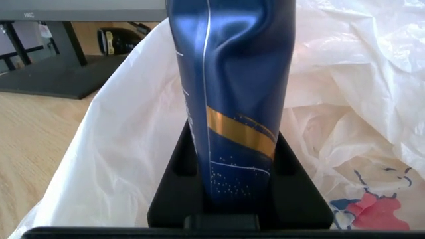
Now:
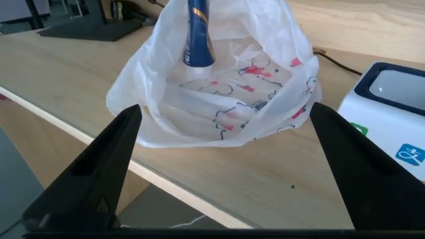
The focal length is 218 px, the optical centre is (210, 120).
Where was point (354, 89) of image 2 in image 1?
out of view
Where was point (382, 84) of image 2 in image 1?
out of view
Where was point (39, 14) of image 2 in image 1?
[25, 49]
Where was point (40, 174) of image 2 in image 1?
out of view
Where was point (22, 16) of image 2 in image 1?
[6, 52]
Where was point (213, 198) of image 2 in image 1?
out of view
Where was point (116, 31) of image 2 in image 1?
[92, 79]
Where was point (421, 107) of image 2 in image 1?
out of view
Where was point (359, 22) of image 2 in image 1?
out of view
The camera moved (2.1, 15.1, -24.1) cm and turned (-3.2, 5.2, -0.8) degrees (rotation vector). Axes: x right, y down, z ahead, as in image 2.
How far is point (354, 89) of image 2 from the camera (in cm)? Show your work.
In image 1: out of view, so can't triangulate
Depth by eye ≈ 23.5 cm
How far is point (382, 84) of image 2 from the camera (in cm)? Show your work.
In image 1: out of view, so can't triangulate
Depth by eye ≈ 24.2 cm
